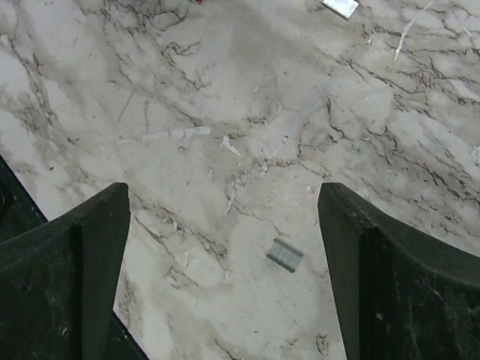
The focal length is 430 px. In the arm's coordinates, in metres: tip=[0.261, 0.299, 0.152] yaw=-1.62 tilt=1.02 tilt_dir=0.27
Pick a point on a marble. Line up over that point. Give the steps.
Marble: at (225, 104)
Where the gripper would land: (327, 177)
Offset right in the picture ≈ -0.073 m
Offset up in the picture ≈ 0.052 m
Picture right, in the arm's axes = (cos(yaw), sin(yaw)) = (cos(-1.62), sin(-1.62)) = (-0.049, -0.999)
Picture up, in the arm's axes = (-sin(yaw), cos(yaw)) = (0.999, -0.049)
Move = offset right × picture right + offset up × picture up = -0.073 × (-0.049, -0.999) + 0.052 × (0.999, -0.049) = (0.056, 0.070) m
New position = tip + move = (0.261, 0.299) + (0.056, 0.070) = (0.317, 0.369) m
Length of the move = √(0.056² + 0.070²) = 0.090 m
Lined up before moving (within 0.02 m)? 0.090 ≥ 0.02, so no
